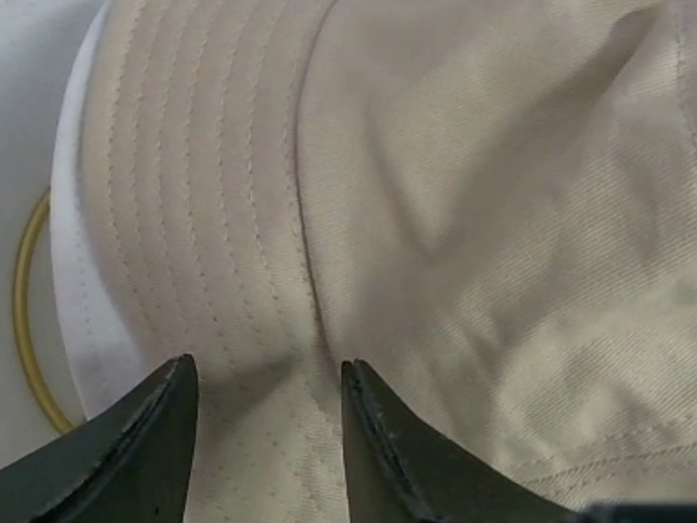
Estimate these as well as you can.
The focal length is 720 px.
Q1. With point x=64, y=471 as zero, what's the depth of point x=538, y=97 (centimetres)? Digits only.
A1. 6.1

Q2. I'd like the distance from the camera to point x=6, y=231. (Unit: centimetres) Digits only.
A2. 25.0

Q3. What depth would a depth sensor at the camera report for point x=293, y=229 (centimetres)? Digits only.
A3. 14.7

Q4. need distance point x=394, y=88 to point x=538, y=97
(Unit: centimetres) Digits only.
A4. 2.8

